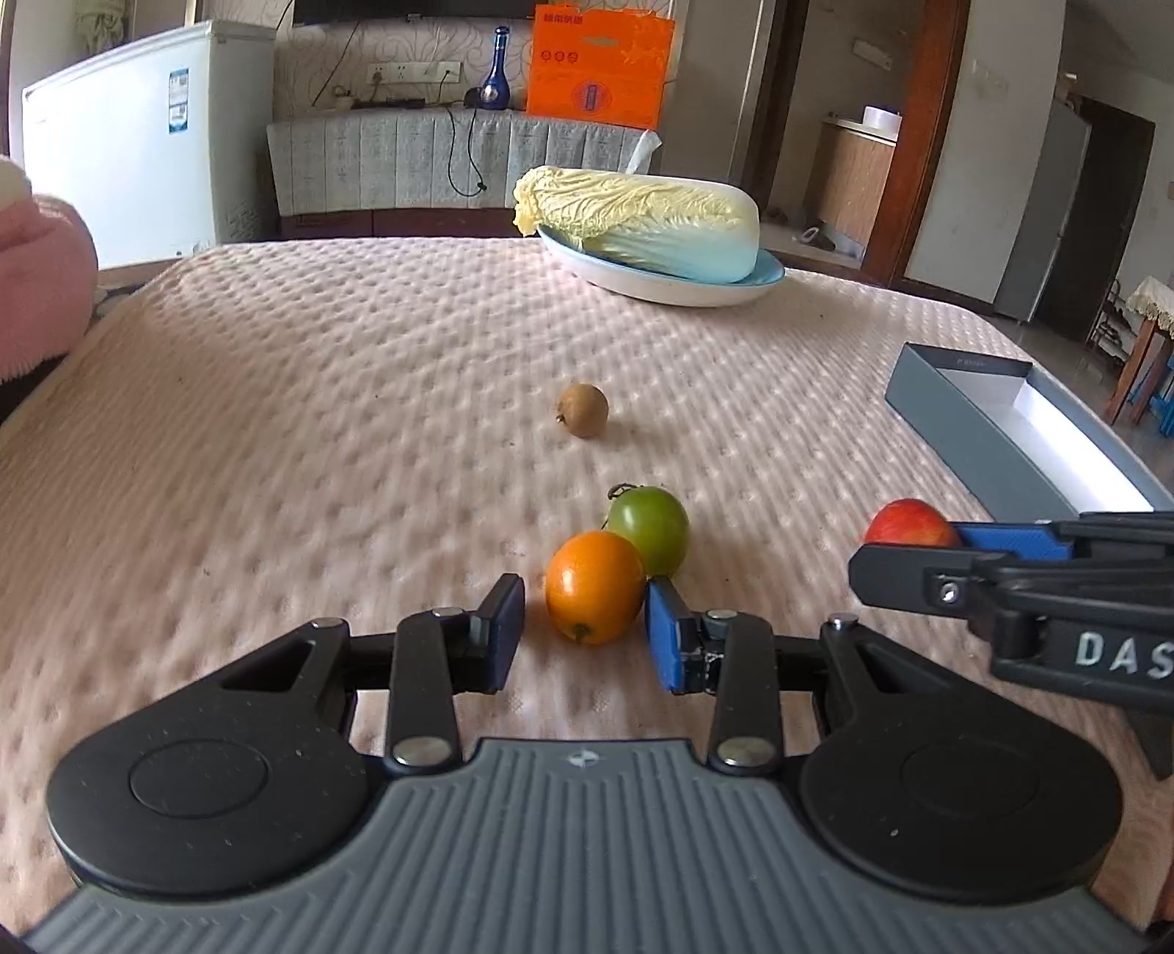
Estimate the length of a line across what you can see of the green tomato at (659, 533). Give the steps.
Physical span ≈ 3.4 cm
Edge pixels: (618, 487), (683, 560)
Span in the image = √((683 − 618)² + (560 − 487)²) = 98 px
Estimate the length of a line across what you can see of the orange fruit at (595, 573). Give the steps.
Physical span ≈ 3.3 cm
Edge pixels: (595, 530), (595, 643)
Span in the image = 643 − 530 = 113 px
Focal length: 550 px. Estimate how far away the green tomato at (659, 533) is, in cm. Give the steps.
Depth = focal length × physical span / span in the image = 550 × 3.4 / 98 = 19.1 cm
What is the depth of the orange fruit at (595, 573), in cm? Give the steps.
Depth = focal length × physical span / span in the image = 550 × 3.3 / 113 = 16.1 cm
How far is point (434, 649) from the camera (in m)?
0.09
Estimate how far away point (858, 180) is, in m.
2.62
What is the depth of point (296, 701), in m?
0.06
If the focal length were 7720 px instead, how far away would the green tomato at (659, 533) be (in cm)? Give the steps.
Depth = focal length × physical span / span in the image = 7720 × 3.4 / 98 = 267.8 cm
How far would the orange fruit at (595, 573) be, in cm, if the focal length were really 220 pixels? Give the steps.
Depth = focal length × physical span / span in the image = 220 × 3.3 / 113 = 6.4 cm
